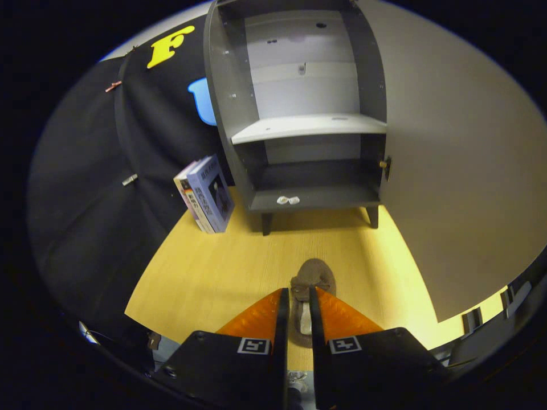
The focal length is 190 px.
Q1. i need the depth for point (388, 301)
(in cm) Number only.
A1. 29.2

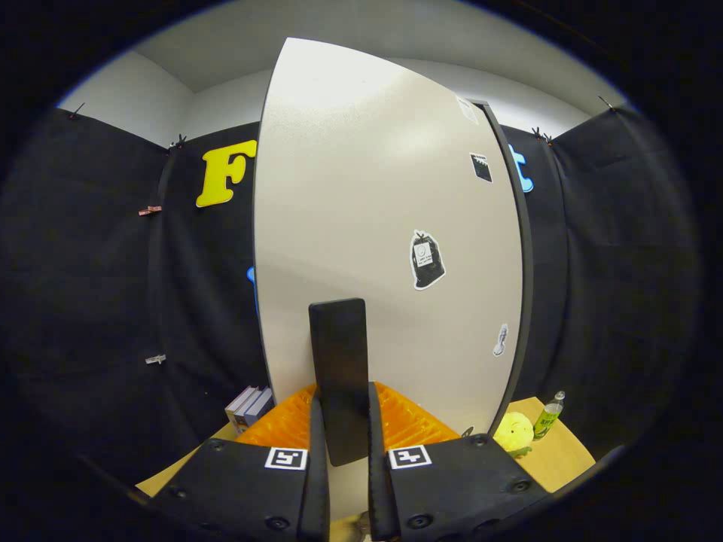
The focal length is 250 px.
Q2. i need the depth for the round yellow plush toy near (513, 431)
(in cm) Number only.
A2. 43.6

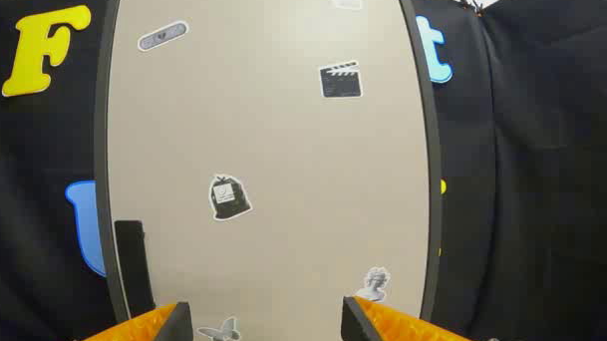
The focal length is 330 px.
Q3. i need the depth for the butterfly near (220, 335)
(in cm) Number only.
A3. 31.7

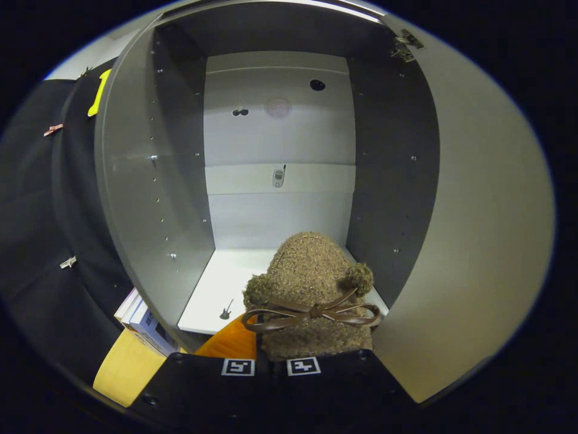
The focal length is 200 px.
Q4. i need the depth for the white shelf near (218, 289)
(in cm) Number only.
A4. 31.7

